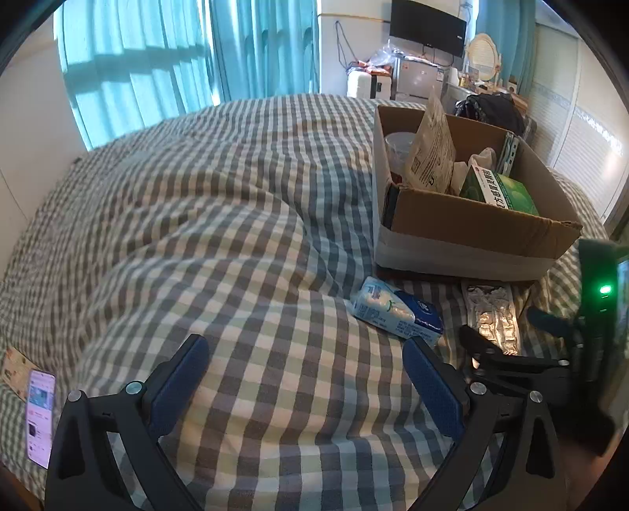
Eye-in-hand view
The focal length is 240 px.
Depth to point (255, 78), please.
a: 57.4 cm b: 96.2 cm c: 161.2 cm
c

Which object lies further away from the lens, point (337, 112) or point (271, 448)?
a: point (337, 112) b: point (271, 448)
a

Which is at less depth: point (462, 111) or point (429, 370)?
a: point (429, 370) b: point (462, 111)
a

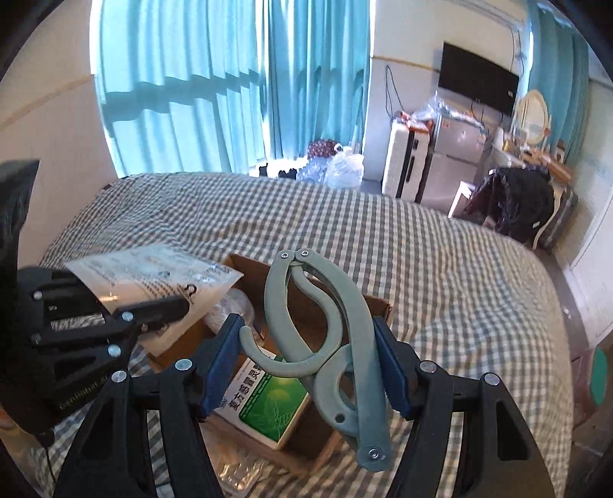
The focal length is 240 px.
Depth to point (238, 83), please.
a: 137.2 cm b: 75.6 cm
a

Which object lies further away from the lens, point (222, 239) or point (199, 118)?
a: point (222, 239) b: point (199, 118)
b

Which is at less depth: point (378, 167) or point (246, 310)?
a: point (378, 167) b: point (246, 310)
b

